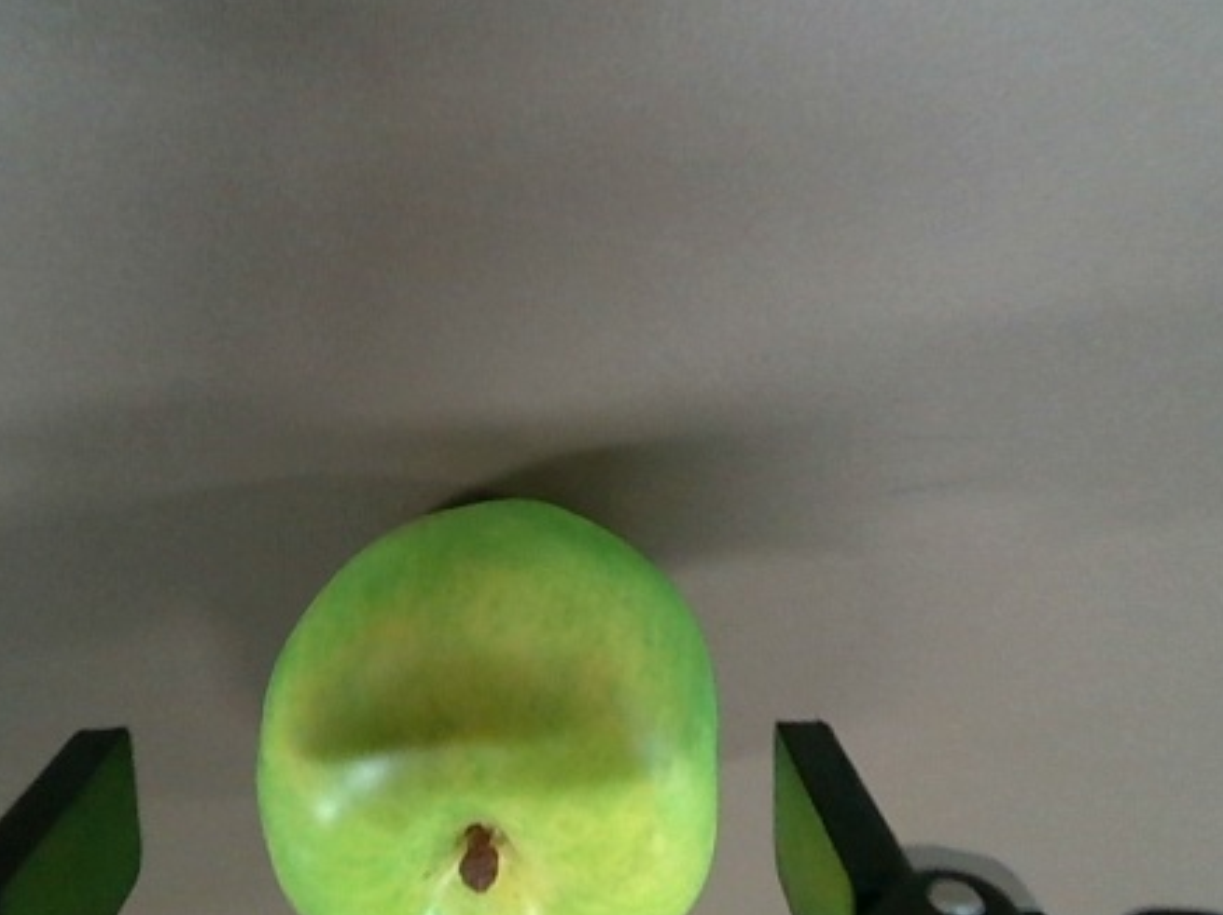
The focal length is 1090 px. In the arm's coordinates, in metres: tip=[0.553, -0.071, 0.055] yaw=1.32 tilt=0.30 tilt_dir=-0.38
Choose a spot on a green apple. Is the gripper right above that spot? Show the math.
Green apple: pixel (493, 754)
Spot straight below the gripper: (456, 745)
Error right in the image: about 0.006 m
Error up in the image: about 0.001 m
Image right, in the arm's axes = (cos(yaw), sin(yaw)) = (cos(1.32), sin(1.32)) = (0.248, 0.969)
Image up, in the arm's axes = (-sin(yaw), cos(yaw)) = (-0.969, 0.248)
Move = error right * image right + error up * image up = 0.006 * (0.248, 0.969) + 0.001 * (-0.969, 0.248) = (0.001, 0.006) m
New position = tip + move = (0.553, -0.071) + (0.001, 0.006) = (0.554, -0.065) m
Distance to move = sqrt(0.001^2 + 0.006^2) = 0.006 m
Lined up (within 0.02 m)? 0.006 < 0.02, so yes
